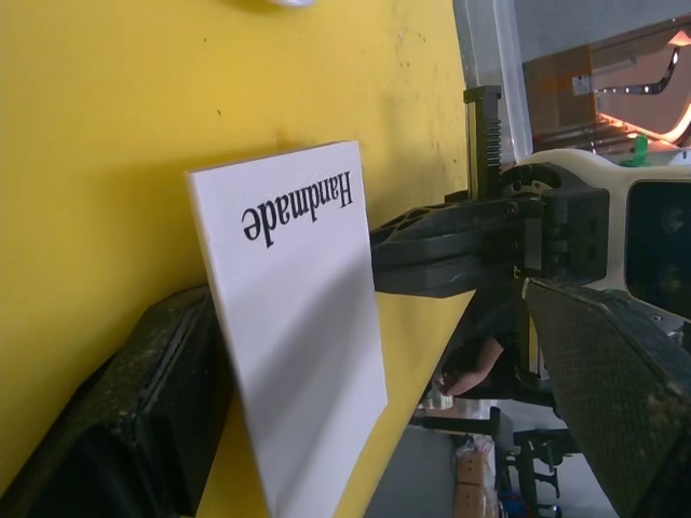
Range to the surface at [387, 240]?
Roughly 5.2 inches.
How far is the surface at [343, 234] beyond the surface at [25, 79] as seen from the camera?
Roughly 1.6 inches.
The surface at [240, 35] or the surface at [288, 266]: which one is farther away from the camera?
The surface at [240, 35].
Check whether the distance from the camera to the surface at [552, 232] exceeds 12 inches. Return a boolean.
False
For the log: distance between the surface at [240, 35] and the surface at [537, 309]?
Roughly 3.8 inches.
